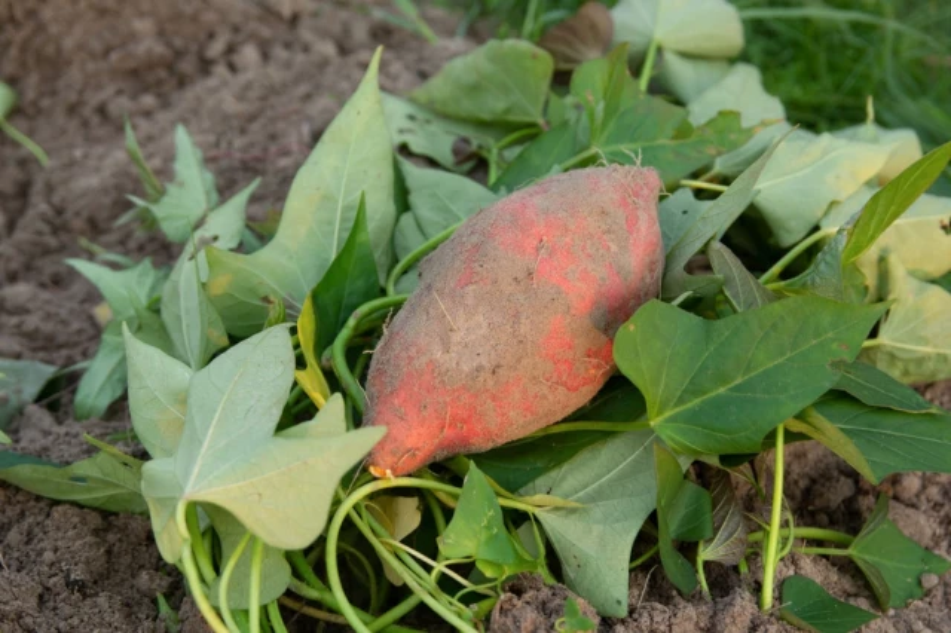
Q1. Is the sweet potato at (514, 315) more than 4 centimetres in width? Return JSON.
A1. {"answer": true}

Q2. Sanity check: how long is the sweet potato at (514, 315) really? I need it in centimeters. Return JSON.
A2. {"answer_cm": 15.4}

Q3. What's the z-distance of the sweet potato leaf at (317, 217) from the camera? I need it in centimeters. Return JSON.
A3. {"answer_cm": 65.8}

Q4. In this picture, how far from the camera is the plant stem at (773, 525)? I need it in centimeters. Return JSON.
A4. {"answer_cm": 59.2}

